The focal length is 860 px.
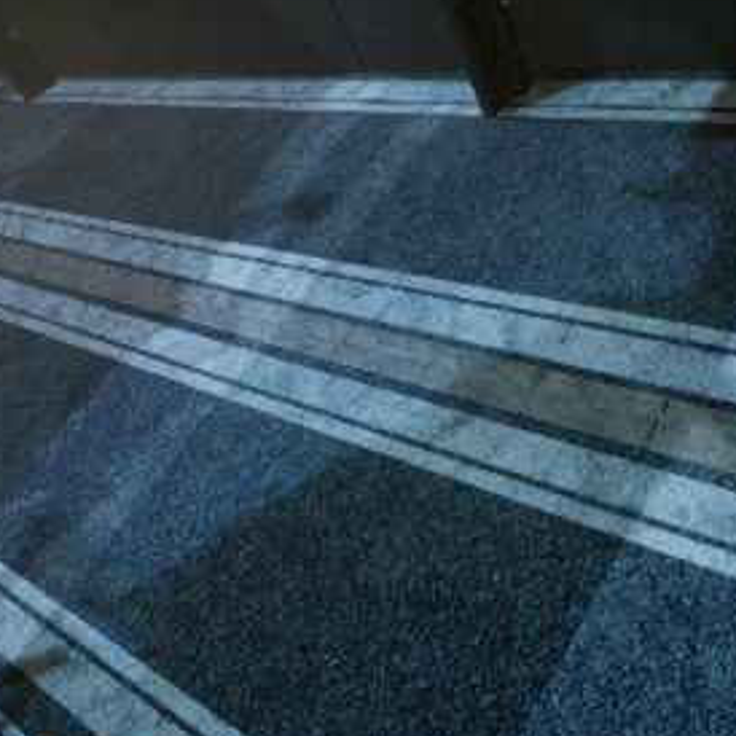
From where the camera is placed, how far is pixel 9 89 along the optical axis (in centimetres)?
2044

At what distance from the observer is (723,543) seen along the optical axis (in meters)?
6.29

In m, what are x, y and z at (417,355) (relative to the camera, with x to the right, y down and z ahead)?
(0.54, -0.10, 9.02)

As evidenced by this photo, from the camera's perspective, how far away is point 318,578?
25.3 ft

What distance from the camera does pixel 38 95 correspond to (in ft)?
63.5

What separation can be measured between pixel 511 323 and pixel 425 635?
134 inches

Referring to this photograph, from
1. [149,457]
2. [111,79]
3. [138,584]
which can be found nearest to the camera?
[138,584]

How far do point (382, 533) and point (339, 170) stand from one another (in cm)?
611

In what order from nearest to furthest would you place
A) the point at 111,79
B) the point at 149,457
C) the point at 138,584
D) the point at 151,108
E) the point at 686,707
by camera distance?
the point at 686,707, the point at 138,584, the point at 149,457, the point at 151,108, the point at 111,79

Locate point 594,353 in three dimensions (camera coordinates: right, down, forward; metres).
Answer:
(2.16, -0.12, 8.05)

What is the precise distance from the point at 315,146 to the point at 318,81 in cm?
187

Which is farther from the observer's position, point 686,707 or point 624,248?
point 624,248

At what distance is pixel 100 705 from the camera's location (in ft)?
25.7

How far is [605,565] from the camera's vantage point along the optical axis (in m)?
6.58

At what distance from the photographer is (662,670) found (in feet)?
19.3

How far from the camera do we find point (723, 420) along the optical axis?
274 inches

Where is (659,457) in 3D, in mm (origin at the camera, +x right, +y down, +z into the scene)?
(2450, 768, 7036)

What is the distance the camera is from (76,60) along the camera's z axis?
18638 mm

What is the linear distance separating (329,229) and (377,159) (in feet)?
4.44

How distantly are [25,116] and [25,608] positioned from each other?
510 inches

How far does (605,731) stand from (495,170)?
6897 millimetres

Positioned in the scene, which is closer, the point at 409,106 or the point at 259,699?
the point at 259,699
